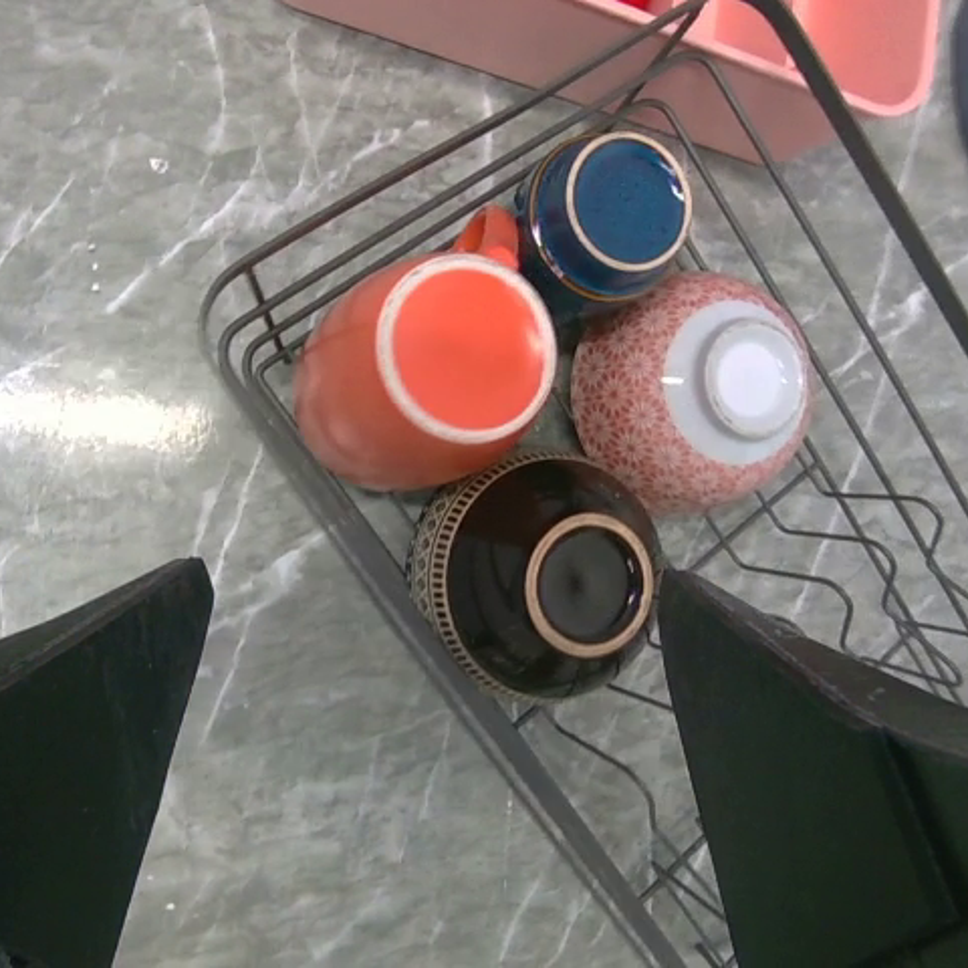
Which is the closer of the mug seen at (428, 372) and the cup to the gripper's fingertips? Answer in JSON.
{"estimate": "mug"}
The mug is staying where it is; to get the tray seen at (872, 545) there, must it go farther from the camera or closer to it? Answer in JSON.
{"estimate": "closer"}
The tray seen at (872, 545): which way does the mug have to move to get there, right or left? Answer in JSON.
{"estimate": "right"}
